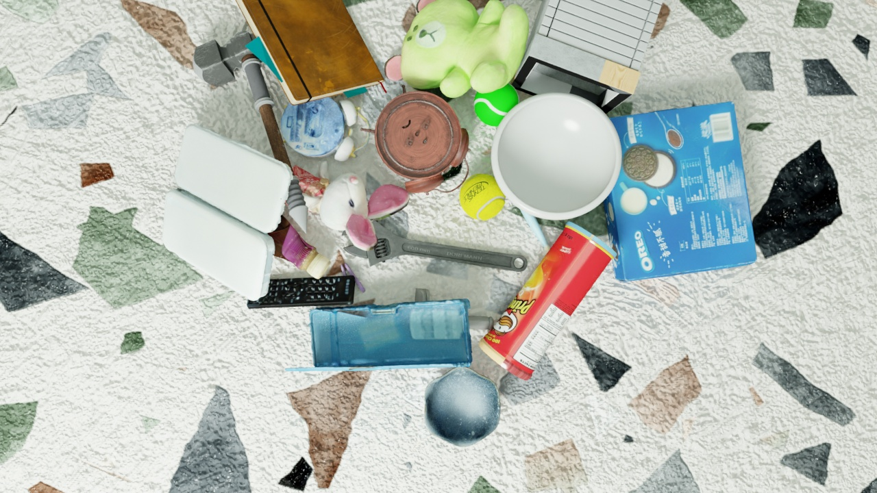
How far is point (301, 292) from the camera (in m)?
0.878
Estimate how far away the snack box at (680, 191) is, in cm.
91.3
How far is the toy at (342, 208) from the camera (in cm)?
87.0
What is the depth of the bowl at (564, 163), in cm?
87.9
